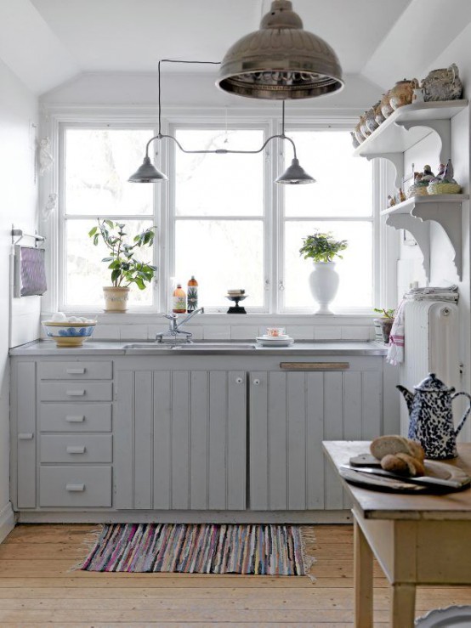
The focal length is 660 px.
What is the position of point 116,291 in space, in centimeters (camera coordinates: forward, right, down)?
(440, -79, -15)

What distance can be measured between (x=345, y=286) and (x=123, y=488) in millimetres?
1979

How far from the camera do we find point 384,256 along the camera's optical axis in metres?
4.48

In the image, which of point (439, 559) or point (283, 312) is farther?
point (283, 312)

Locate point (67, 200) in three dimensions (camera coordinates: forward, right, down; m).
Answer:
(4.55, -1.16, -0.79)

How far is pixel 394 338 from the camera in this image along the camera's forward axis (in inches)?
145

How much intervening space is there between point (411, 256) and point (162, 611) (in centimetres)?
255

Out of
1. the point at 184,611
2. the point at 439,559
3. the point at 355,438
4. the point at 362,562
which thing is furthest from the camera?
the point at 355,438

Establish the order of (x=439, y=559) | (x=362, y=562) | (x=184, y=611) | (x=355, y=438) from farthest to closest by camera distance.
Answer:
(x=355, y=438), (x=184, y=611), (x=362, y=562), (x=439, y=559)

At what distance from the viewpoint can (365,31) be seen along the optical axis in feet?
12.4

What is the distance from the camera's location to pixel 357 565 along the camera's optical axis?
2100 mm

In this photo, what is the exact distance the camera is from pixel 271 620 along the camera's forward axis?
9.16ft

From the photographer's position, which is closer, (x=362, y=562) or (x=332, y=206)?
(x=362, y=562)

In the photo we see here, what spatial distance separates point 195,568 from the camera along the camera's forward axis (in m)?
3.28

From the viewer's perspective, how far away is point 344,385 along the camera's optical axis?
383 centimetres

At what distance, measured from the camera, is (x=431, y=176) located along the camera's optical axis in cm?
336

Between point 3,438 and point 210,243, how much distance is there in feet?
6.02

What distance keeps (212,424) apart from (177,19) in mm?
2272

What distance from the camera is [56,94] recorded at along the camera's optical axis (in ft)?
14.6

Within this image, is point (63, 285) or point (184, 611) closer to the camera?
point (184, 611)

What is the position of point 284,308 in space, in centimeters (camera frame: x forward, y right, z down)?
(453, 34, -4)

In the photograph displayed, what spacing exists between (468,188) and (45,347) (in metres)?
2.54

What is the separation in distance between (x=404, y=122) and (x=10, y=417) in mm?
2726
